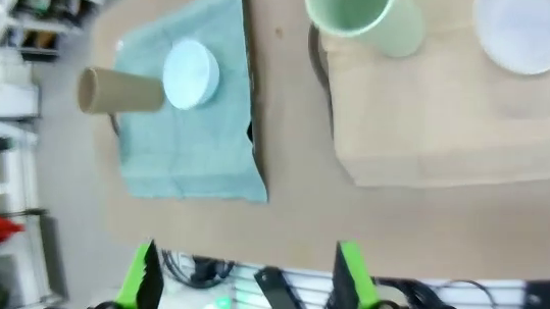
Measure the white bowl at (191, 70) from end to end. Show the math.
Actual span: about 11.5 cm
Edges: (191, 39), (191, 108)
Span in pixels = 108 - 39 = 69 px
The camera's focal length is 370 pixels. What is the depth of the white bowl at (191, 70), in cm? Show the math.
Depth = focal length * actual span / span in pixels = 370 * 11.5 / 69 = 61.7 cm
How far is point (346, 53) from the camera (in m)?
0.45
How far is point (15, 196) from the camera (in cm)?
357.5
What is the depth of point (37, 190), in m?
3.77
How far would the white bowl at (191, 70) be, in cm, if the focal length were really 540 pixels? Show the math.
Depth = focal length * actual span / span in pixels = 540 * 11.5 / 69 = 90.0 cm
